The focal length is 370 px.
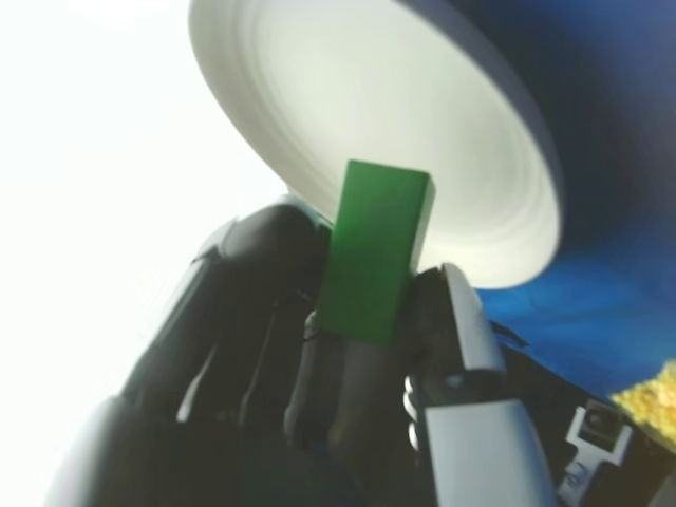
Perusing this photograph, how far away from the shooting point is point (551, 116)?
3.90 inches
